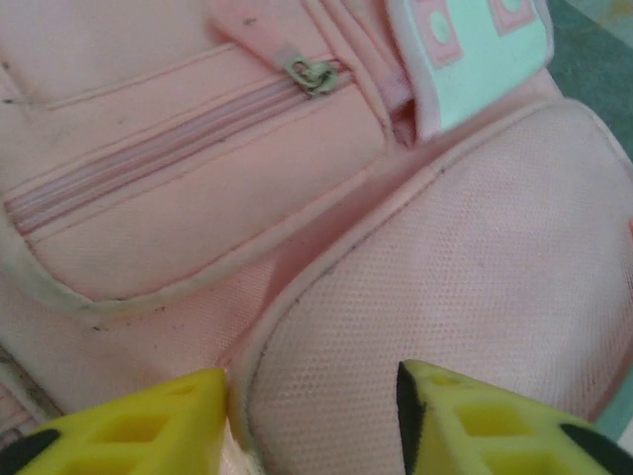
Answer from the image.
How much distance separates the camera from the spot at pixel 159,391?
A: 16.1 cm B: 7.7 cm C: 11.1 cm
Answer: B
Estimate the camera's range to the spot at pixel 500,410.
A: 7.0 cm B: 3.5 cm
Answer: A
farther from camera: the spot at pixel 449,440 or the spot at pixel 131,382?
A: the spot at pixel 131,382 B: the spot at pixel 449,440
Answer: A
How far off is the spot at pixel 207,387 from whoever took this picture?
A: 7.9 cm B: 13.3 cm
Answer: A
So how far away from us is the spot at pixel 408,376 in this picture?
A: 8.5 cm B: 4.4 cm C: 2.3 cm
Answer: A
